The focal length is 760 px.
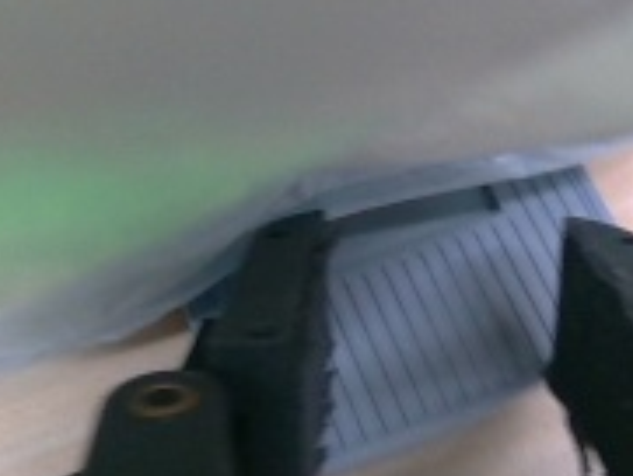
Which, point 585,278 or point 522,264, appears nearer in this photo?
point 585,278

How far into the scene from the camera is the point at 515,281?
0.107 metres

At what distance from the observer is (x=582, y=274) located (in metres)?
0.086

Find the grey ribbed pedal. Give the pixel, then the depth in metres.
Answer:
[435, 302], 0.105 metres

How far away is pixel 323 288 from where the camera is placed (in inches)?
3.56

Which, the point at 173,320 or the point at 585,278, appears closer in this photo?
the point at 585,278

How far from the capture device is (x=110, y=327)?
0.346ft

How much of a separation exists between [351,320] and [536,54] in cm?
4.5

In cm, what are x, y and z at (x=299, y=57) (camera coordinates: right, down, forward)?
(-0.2, -2.5, 10.6)

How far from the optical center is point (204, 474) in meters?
0.059

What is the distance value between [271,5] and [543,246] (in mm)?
52

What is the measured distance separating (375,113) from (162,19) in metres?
0.032

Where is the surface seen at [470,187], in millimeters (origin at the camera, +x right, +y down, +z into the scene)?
(24, -8, 115)

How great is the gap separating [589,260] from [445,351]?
2.6cm

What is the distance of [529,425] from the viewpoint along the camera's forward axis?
10.7 centimetres

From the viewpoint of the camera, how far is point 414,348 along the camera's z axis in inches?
4.04

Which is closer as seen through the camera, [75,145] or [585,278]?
[585,278]

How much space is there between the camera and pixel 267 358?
0.072 metres
